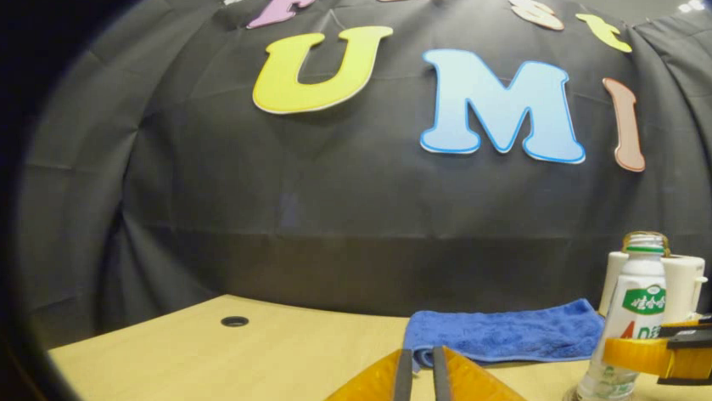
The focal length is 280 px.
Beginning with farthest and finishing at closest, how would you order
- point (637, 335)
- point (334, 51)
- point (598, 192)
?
point (334, 51) > point (598, 192) > point (637, 335)

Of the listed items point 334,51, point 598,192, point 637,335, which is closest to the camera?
point 637,335

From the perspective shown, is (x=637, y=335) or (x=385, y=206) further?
(x=385, y=206)

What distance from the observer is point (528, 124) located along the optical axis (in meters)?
0.514

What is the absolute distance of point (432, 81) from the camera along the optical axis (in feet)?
1.884

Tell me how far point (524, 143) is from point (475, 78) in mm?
214

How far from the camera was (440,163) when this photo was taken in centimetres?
54.9

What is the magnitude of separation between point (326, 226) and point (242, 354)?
346mm

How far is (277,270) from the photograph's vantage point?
0.615 meters

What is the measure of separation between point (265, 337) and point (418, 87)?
664 millimetres

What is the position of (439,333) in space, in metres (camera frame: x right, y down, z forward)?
(0.120, 0.232, 0.362)

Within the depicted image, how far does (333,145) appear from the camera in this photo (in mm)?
607

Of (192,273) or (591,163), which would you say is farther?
(192,273)

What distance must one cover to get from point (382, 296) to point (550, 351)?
0.364 m

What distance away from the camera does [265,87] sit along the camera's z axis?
2.095 ft

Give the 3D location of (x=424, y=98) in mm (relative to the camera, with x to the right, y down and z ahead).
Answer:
(141, -266, 573)

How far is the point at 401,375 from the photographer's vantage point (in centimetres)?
9.4

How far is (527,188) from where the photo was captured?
0.501 metres

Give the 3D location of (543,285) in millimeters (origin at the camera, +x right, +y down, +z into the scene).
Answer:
(405, 206, 471)

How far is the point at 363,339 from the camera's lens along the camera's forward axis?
0.422 m

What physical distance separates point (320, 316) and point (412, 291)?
0.212 m

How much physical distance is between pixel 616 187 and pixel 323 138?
2.378 ft

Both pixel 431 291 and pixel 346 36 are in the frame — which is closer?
pixel 431 291
